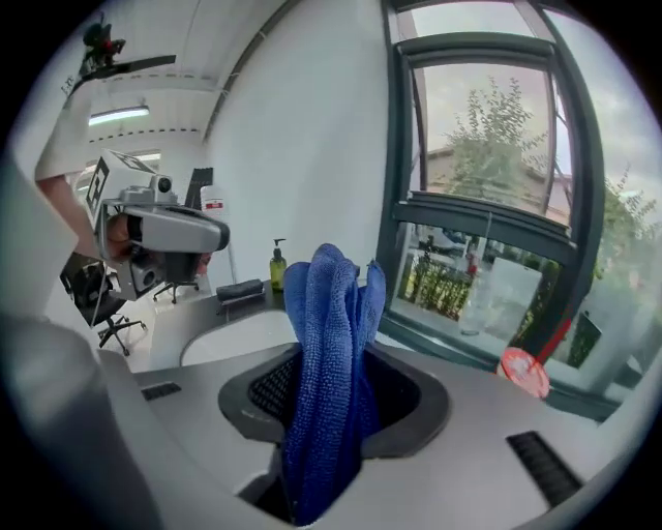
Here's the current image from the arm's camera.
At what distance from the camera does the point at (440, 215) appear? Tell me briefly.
Somewhere near 50.1 centimeters.
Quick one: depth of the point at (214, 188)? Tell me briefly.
It's roughly 133.3 centimeters from the lens.
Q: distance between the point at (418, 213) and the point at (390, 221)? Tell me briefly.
~11.8 centimeters
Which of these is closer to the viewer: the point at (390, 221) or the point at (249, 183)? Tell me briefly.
The point at (390, 221) is nearer the lens.
